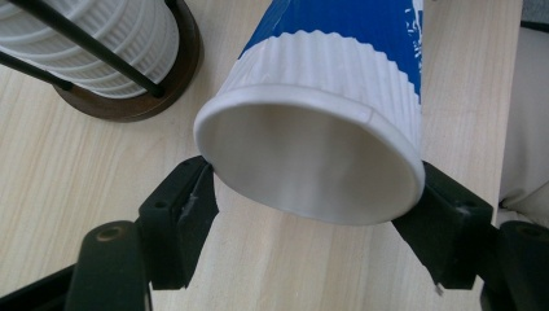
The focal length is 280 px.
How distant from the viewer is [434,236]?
75 mm

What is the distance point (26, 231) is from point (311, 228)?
19.5 centimetres

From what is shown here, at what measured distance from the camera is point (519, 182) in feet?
0.972

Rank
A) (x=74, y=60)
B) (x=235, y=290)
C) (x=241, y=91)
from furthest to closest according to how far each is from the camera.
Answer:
(x=235, y=290)
(x=74, y=60)
(x=241, y=91)

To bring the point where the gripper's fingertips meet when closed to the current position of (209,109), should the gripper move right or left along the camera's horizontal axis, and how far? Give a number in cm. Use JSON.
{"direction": "left", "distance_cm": 2.5}

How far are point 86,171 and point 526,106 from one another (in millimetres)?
394

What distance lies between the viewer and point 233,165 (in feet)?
0.303

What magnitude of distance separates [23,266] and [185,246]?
0.635 ft

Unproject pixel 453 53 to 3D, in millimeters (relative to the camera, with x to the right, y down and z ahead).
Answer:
(130, -74, 203)

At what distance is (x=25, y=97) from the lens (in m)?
0.202

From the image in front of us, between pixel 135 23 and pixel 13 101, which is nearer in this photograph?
pixel 135 23

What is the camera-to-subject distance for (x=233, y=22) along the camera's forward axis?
0.208m

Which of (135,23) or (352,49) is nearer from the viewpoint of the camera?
(352,49)

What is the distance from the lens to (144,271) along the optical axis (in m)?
0.055

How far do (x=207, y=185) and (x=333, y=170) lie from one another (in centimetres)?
4.1

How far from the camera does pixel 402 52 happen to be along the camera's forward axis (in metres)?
0.068

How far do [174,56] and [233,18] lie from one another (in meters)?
0.055

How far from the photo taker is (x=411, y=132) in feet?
0.210

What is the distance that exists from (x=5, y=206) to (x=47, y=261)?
48 millimetres

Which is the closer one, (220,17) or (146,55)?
(146,55)

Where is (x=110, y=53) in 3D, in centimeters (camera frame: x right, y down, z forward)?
(-7.8, -4.8, 13.2)

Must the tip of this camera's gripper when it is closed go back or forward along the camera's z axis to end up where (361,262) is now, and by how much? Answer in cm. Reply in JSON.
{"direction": "forward", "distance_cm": 7.4}

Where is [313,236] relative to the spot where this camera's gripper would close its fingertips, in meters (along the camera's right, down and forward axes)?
(0.017, 0.047, 0.076)

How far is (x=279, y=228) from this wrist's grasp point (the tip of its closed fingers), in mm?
88

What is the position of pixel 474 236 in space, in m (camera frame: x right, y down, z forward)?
(0.047, 0.019, 0.066)

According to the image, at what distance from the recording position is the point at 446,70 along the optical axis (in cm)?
20.2

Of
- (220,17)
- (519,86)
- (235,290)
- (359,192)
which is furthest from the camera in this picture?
(519,86)
